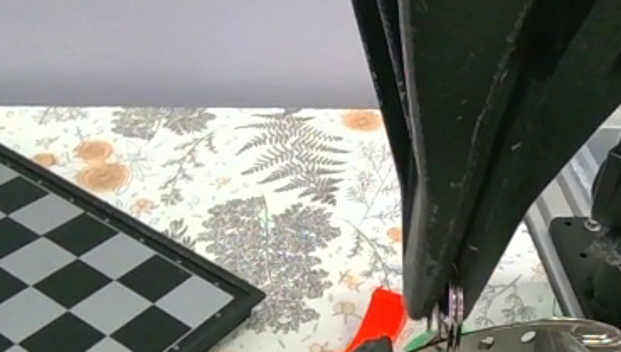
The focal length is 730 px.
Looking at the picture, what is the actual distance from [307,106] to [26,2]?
0.259 m

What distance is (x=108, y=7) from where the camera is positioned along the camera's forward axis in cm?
71.5

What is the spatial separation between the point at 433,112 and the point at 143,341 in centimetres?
39.4

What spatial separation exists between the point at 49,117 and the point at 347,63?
27.5 centimetres

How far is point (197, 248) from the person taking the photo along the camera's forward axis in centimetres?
57.3

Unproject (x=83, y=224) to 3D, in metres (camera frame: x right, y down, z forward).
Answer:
(-0.158, 0.037, 0.564)

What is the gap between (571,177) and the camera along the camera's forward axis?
64.6 cm

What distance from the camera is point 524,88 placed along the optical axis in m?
0.109

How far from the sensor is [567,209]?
23.97 inches

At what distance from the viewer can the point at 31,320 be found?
487 mm

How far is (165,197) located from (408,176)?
48.2 centimetres

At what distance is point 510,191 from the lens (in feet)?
0.410

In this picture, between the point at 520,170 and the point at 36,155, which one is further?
the point at 36,155

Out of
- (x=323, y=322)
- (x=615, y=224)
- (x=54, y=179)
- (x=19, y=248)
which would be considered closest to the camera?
(x=615, y=224)

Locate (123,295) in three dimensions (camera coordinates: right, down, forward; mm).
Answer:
(-118, 79, 503)

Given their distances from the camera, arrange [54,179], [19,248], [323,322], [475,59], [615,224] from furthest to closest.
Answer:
[54,179] → [19,248] → [323,322] → [615,224] → [475,59]

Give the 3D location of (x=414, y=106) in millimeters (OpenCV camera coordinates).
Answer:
(16, -11, 114)

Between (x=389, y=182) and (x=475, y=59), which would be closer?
(x=475, y=59)

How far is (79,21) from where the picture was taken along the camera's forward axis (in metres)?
0.724

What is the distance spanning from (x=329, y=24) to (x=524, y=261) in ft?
1.009

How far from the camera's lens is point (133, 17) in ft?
2.365

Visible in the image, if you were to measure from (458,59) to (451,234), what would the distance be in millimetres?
41

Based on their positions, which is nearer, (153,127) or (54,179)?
(54,179)
